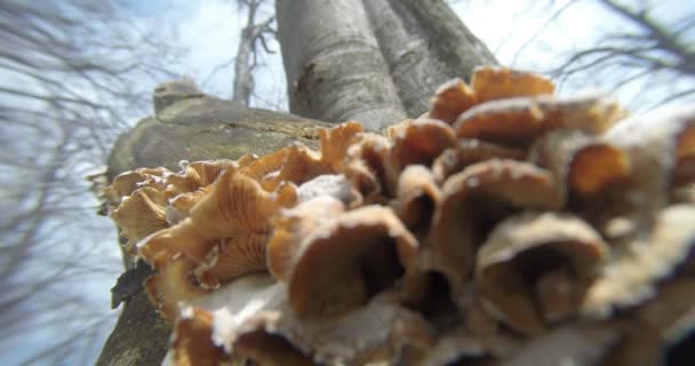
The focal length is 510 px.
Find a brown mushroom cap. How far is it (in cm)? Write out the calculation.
Location: (535, 118)
Opposite edges: (454, 126), (618, 110)
Size in pixels = √((618 - 454)² + (126 - 110)²) = 165 px
Real size ≈ 3.0 cm
Depth = focal length · real size / size in pixels = 510 · 3.0 / 165 = 9.3 cm
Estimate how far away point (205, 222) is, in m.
0.119
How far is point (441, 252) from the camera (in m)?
0.089
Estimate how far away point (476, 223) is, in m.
0.095
